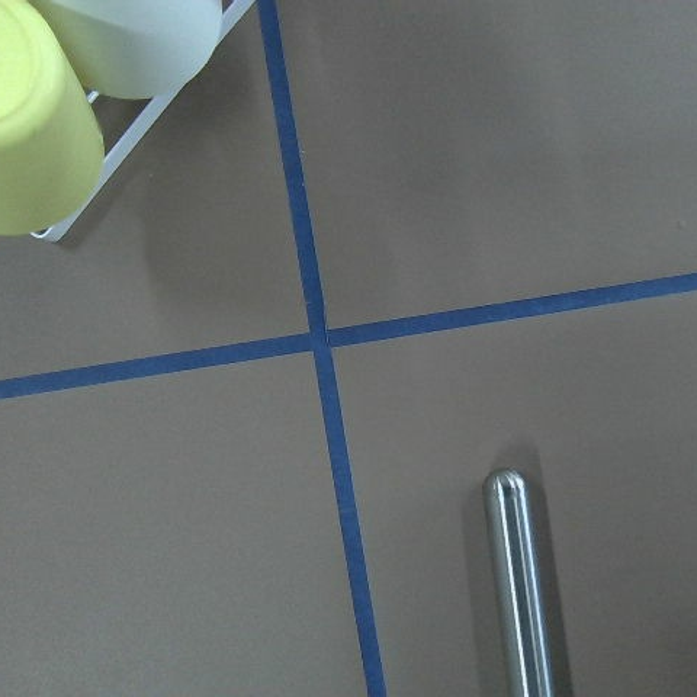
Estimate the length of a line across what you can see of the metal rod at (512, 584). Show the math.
True size ~ 2.2 cm
Edge pixels: (497, 587), (539, 581)
Size in the image = sqrt((539 - 497)**2 + (587 - 581)**2) = 42 px
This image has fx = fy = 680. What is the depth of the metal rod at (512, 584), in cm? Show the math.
Distance = focal length * true size / size in the image = 680 * 2.2 / 42 = 35.6 cm
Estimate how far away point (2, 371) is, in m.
0.351
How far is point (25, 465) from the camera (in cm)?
35.2
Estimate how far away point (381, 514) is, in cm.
36.5
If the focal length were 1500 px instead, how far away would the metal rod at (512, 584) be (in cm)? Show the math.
Distance = focal length * true size / size in the image = 1500 * 2.2 / 42 = 78.6 cm
